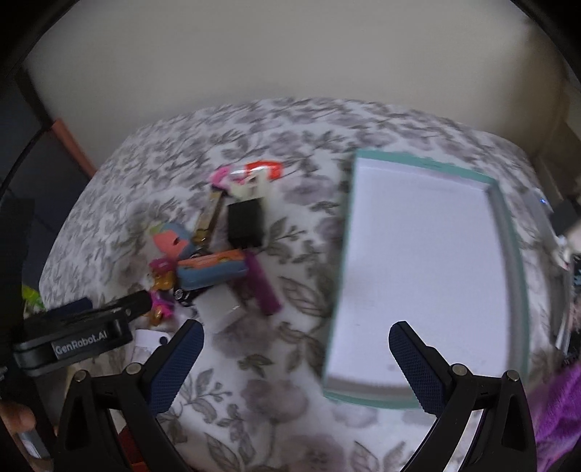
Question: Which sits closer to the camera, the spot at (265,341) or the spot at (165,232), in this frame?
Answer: spot at (265,341)

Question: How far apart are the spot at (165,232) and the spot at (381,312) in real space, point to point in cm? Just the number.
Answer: 29.1

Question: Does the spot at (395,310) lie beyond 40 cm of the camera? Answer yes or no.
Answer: no

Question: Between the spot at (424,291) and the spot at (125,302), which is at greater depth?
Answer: spot at (424,291)

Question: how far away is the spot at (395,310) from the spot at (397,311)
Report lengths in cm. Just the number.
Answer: 0.2

